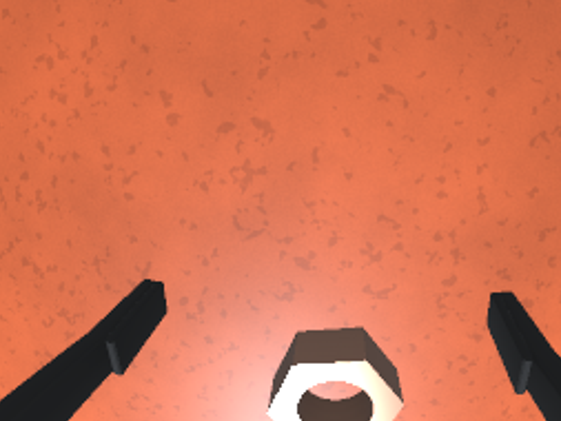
From the look of it, the nut seen at (x=335, y=415) is 16 cm from the camera.
In this image, the depth of point (x=488, y=357) is roughly 16 cm.
Point (x=38, y=260) sits deeper in the scene than point (x=371, y=91), by 3 cm.
Between the nut seen at (x=335, y=415) and point (x=488, y=357), the distance is 6 cm.
From the look of it, point (x=446, y=103) is 13 cm from the camera.
Straight-line distance, point (x=85, y=167) to point (x=446, y=103): 12 cm.
